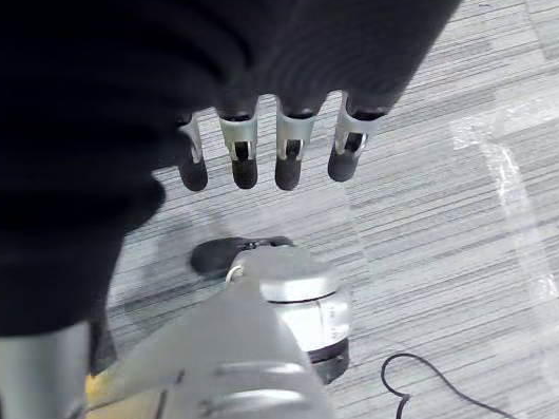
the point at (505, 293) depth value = 631 mm
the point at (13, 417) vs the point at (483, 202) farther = the point at (483, 202)
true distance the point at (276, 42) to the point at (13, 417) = 94 mm
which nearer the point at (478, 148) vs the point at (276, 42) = the point at (276, 42)
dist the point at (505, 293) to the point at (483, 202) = 166 mm
